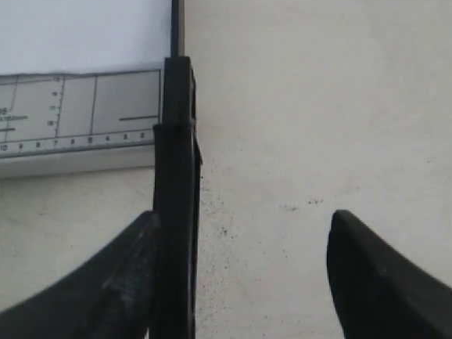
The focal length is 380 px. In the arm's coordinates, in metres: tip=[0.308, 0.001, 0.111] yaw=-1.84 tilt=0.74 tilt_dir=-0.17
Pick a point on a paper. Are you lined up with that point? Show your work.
Paper: at (72, 17)
Spot straight below the gripper: (259, 262)
Error right in the image ~ -0.126 m
Error up in the image ~ 0.156 m
Image right, in the arm's axes = (cos(yaw), sin(yaw)) = (cos(-1.84), sin(-1.84)) = (-0.266, -0.964)
Image up, in the arm's axes = (-sin(yaw), cos(yaw)) = (0.964, -0.266)
Move = error right * image right + error up * image up = -0.126 * (-0.266, -0.964) + 0.156 * (0.964, -0.266) = (0.184, 0.080) m
Goal = tip + move = (0.308, 0.001) + (0.184, 0.080) = (0.492, 0.081) m
Length of the move = sqrt(0.184**2 + 0.080**2) = 0.201 m
Lined up (within 0.02 m)? 0.201 >= 0.02, so no
